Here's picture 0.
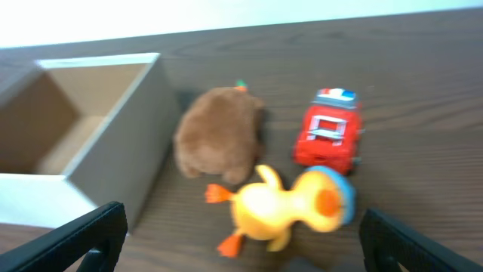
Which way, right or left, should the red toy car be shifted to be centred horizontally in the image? Left
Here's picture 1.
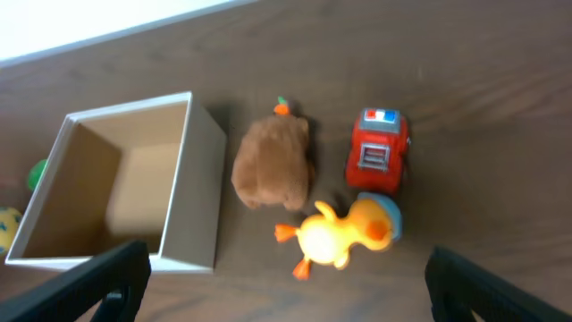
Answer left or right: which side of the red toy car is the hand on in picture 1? Left
